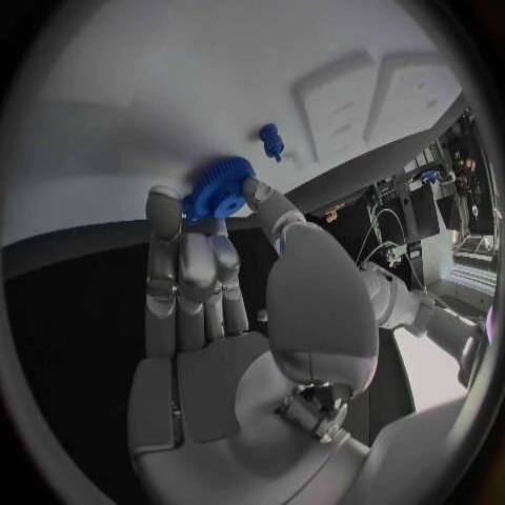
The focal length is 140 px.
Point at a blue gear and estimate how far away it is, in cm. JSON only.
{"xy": [218, 195], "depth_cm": 11.0}
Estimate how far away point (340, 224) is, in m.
2.057
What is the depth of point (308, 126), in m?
0.087
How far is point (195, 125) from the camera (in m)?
0.064
